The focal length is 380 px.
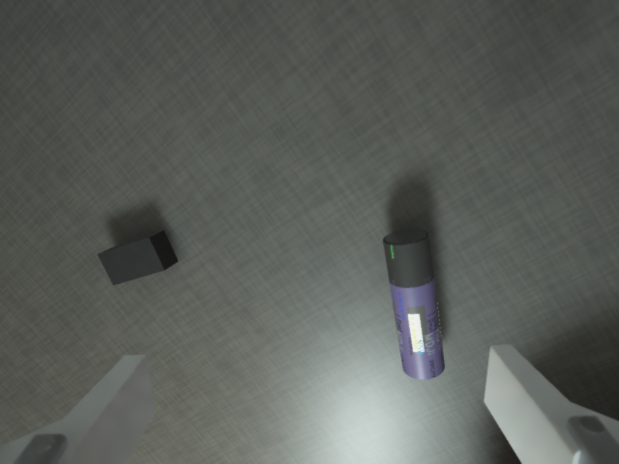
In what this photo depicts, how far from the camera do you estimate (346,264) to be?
0.192 m

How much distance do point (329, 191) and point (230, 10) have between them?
91 mm

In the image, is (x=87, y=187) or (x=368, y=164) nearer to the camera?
(x=368, y=164)

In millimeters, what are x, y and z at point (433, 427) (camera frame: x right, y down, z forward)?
(71, 111, 209)

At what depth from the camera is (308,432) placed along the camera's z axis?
0.760 ft

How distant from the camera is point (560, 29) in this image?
0.462 ft

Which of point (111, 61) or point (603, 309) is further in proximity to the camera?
point (111, 61)

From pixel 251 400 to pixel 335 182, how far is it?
147 mm

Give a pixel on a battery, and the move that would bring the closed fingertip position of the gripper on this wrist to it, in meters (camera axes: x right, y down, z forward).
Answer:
(415, 303), offset (0.044, -0.013, 0.051)

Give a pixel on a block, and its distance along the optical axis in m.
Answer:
[138,258], 0.205 m

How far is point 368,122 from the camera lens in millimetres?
168

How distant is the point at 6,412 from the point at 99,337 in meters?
0.121

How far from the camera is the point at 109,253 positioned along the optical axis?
0.684 ft

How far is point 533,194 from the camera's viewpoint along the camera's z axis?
16.1cm

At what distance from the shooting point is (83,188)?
216mm

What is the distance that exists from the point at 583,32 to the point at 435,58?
0.182 ft

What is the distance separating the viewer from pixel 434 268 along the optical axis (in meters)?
0.181

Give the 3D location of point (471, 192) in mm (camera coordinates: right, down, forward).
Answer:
(74, -18, 167)

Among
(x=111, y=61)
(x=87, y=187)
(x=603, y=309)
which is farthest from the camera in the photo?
(x=87, y=187)
